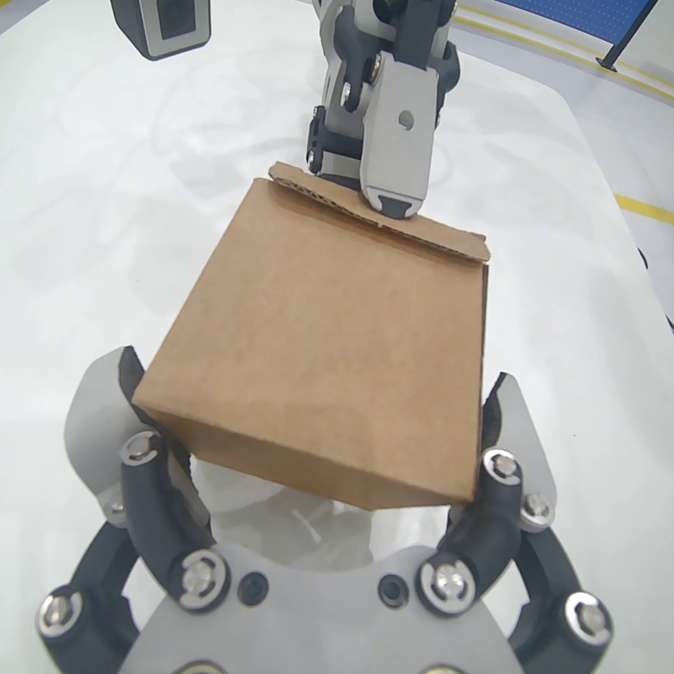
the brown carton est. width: 0.081m.
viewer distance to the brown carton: 0.083m.
